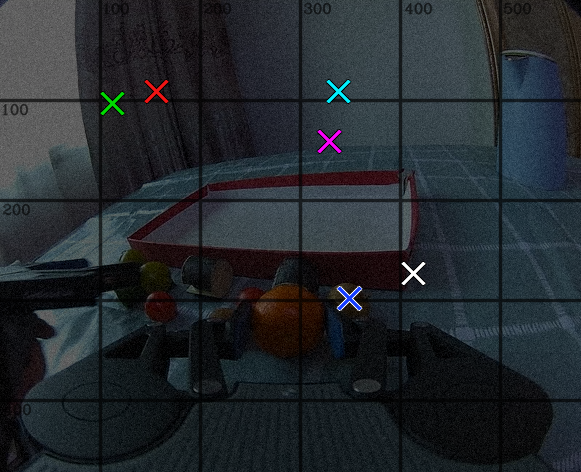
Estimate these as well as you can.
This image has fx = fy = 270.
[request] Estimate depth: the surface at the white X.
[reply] 20.5 cm
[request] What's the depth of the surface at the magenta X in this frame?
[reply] 121.2 cm
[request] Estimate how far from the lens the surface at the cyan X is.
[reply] 105.8 cm
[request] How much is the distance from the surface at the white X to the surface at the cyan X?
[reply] 110.6 cm
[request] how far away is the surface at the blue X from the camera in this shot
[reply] 14.8 cm
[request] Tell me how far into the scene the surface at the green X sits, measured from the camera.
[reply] 84.3 cm
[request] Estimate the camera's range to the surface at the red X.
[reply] 91.4 cm
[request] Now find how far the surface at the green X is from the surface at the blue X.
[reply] 119.9 cm
